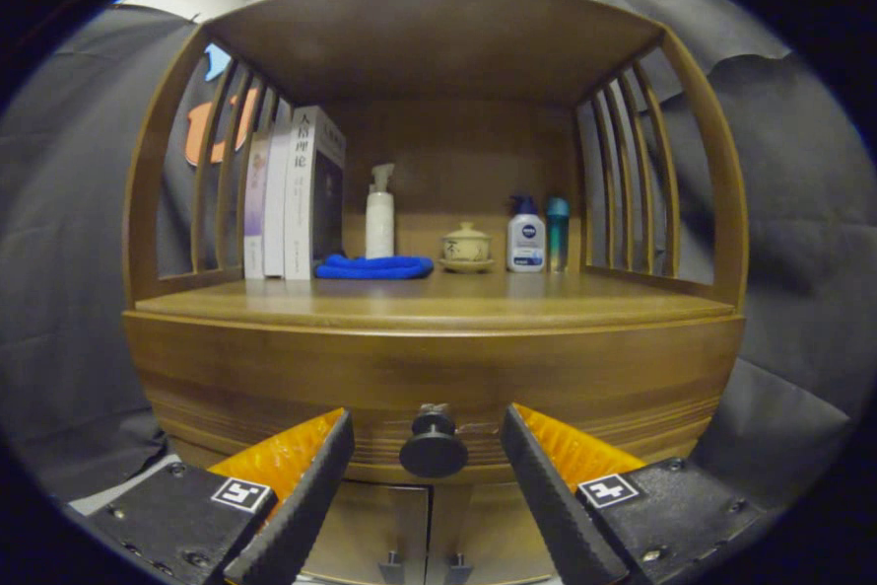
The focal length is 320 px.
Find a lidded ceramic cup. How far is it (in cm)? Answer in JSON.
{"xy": [466, 247], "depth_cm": 44.5}
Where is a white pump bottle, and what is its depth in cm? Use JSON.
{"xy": [379, 213], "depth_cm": 46.4}
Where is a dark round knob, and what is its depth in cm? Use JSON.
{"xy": [434, 451], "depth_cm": 13.1}
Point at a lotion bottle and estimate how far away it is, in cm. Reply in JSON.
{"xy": [525, 235], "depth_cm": 47.9}
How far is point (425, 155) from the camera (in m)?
0.498
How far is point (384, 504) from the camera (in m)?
0.187
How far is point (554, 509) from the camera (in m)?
0.066
